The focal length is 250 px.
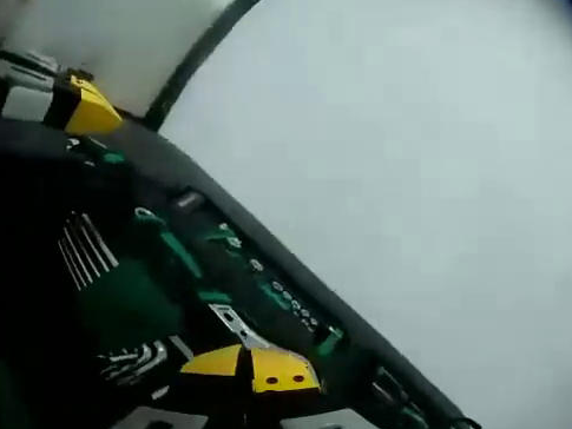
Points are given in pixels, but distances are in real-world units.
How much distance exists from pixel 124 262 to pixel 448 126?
572mm

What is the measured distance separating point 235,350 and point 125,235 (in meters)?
0.114

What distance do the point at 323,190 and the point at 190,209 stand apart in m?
0.313

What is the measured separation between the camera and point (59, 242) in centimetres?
9.5

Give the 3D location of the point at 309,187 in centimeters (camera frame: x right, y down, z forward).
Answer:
(5.0, -5.6, 51.9)

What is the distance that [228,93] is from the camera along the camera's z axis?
24.27 inches

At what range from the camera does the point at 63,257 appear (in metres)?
0.090

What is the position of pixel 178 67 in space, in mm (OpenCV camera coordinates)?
(-324, -487, 652)

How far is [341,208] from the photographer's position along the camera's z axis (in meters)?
0.492

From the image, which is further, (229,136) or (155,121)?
(155,121)

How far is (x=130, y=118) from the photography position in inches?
25.30

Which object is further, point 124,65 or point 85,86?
point 124,65

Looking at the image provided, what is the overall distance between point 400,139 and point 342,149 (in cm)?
12.6

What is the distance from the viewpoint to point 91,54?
15.96 inches

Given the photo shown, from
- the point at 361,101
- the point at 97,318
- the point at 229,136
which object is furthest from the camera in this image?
the point at 229,136

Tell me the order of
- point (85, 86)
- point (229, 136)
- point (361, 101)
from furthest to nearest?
point (229, 136) > point (361, 101) > point (85, 86)

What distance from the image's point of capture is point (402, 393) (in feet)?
0.681

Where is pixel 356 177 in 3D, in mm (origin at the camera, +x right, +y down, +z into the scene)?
(143, -75, 485)

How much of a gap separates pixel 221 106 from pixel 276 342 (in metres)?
0.625

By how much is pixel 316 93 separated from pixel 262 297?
1.599ft

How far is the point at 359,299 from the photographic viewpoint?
46.1 centimetres

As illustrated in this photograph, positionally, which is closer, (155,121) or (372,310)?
(372,310)

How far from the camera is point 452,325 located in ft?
1.251
